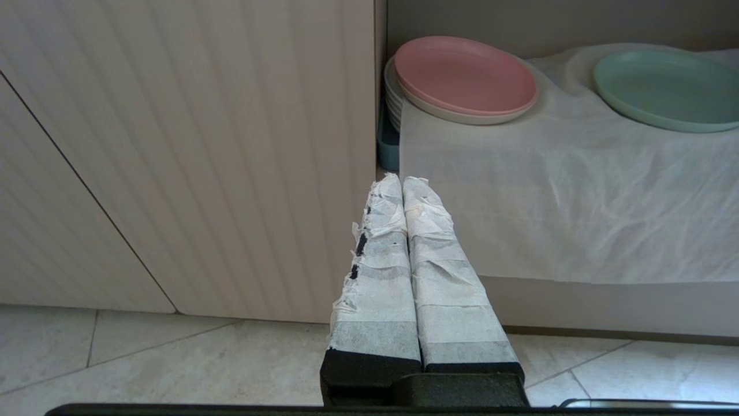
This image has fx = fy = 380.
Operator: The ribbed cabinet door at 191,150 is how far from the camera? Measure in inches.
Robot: Looking through the camera, the ribbed cabinet door at 191,150 is about 17.7 inches away.
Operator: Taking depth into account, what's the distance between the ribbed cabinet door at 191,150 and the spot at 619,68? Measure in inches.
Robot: Measured in 3D, the distance from the ribbed cabinet door at 191,150 to the spot at 619,68 is 24.6 inches.
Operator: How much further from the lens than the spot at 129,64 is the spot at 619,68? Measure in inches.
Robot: The depth gap between the spot at 129,64 and the farther spot at 619,68 is 7.7 inches.
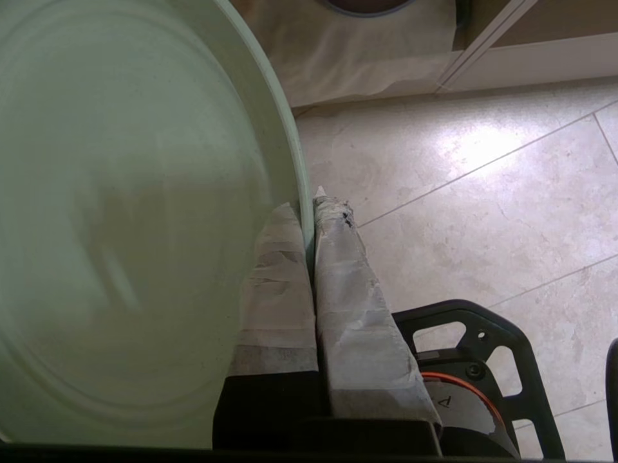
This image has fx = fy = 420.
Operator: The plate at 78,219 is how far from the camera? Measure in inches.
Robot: Looking through the camera, the plate at 78,219 is about 6.7 inches away.
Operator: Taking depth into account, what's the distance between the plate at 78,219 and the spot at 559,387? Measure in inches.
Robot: Measured in 3D, the distance from the plate at 78,219 to the spot at 559,387 is 48.9 inches.
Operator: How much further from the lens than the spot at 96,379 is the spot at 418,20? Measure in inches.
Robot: The depth gap between the spot at 96,379 and the farther spot at 418,20 is 16.3 inches.
